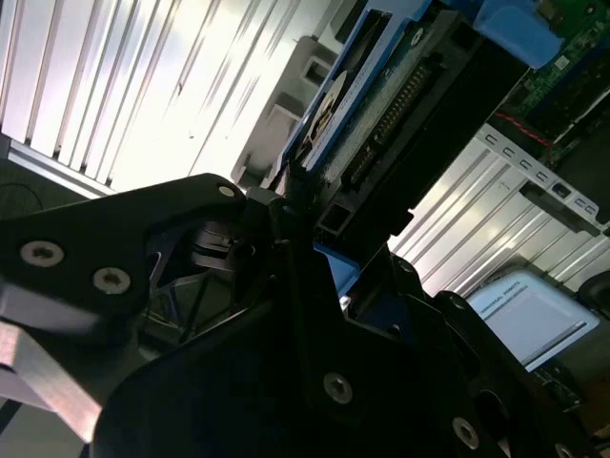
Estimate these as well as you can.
In this image, the depth of the disk @ (x=382, y=91) is roughly 119mm.
The direct distance between the disk @ (x=382, y=91) and the surface at (x=389, y=87) works out to 5mm.
The distance between the lens and the surface at (x=389, y=87) is 114mm.
The segment joining the surface at (x=365, y=142) and the surface at (x=140, y=66) has a length of 467mm.
The surface at (x=351, y=401) appears at a camera distance of 67mm.
